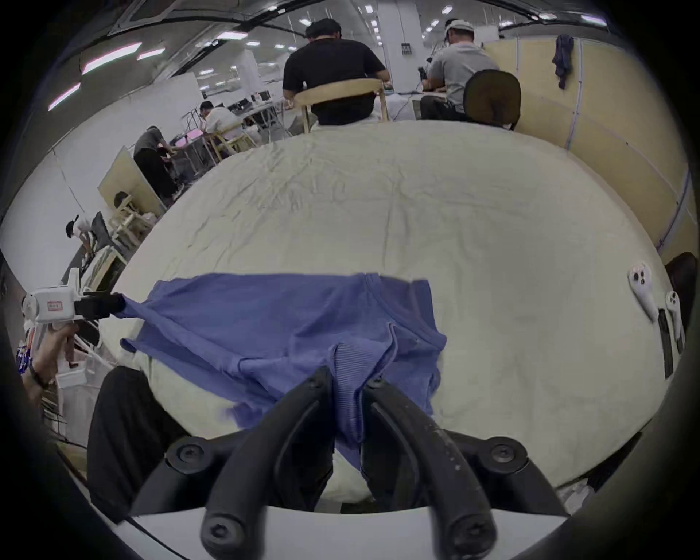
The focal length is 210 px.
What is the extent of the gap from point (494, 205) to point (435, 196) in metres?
0.113

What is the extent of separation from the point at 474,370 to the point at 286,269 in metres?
0.273

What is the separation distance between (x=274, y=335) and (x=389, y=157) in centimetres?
49.3

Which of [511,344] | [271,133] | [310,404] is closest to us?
[310,404]

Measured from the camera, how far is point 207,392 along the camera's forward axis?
19.7cm

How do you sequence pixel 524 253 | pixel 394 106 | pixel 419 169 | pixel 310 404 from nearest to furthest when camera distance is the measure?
pixel 310 404 < pixel 524 253 < pixel 419 169 < pixel 394 106

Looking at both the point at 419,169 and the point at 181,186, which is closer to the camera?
the point at 419,169

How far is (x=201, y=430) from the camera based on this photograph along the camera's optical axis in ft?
0.544

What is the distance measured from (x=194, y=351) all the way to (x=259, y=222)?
0.282 metres

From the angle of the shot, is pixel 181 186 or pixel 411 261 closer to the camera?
pixel 411 261

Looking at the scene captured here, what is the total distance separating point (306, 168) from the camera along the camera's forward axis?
515 mm

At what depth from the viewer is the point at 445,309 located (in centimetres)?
21.3

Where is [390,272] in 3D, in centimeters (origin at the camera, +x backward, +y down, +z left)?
(-25.6, -1.0, -5.0)

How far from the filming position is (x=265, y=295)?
0.258 meters

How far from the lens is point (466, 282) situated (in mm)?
227

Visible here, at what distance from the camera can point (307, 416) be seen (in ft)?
0.213

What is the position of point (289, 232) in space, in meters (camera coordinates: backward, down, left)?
(-0.350, -0.086, 0.107)

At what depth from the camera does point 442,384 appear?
0.169 metres

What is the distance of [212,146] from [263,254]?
3590mm

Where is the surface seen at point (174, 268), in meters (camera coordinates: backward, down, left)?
(-0.382, -0.028, 0.427)

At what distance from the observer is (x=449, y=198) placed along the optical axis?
32.7 centimetres

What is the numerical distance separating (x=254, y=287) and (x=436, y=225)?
0.287 metres

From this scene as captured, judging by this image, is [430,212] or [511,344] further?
[430,212]
